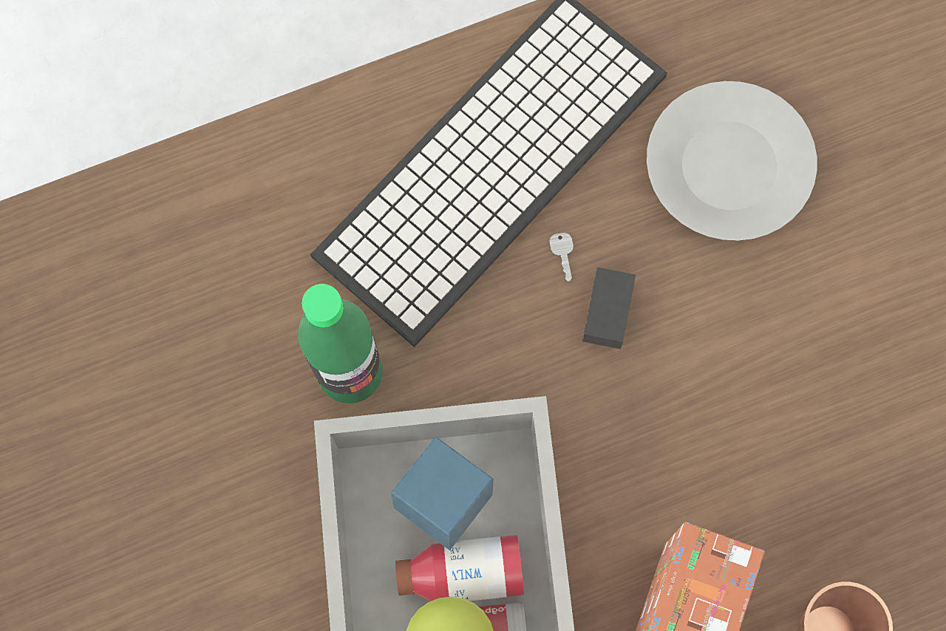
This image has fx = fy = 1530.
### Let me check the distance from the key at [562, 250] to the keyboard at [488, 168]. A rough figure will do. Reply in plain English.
The Euclidean distance from the key at [562, 250] to the keyboard at [488, 168] measures 0.1 m.

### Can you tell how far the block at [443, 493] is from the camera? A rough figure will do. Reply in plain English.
In camera coordinates, the block at [443, 493] has a depth of 1.3 m.

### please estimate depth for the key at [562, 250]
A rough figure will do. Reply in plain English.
Relative to the camera, the key at [562, 250] sits at a depth of 1.4 m.

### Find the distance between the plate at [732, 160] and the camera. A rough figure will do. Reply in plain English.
The distance between the lens and the plate at [732, 160] is 1.4 m.

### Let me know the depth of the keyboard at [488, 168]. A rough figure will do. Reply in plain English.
The distance between the camera and the keyboard at [488, 168] comes out to 1.4 m.

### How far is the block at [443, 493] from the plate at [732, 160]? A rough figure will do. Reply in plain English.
A straight line from the block at [443, 493] to the plate at [732, 160] would be 0.4 m long.

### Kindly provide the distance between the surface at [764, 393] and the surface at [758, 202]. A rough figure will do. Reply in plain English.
Measured point to point, the surface at [764, 393] and the surface at [758, 202] are 0.2 m apart.

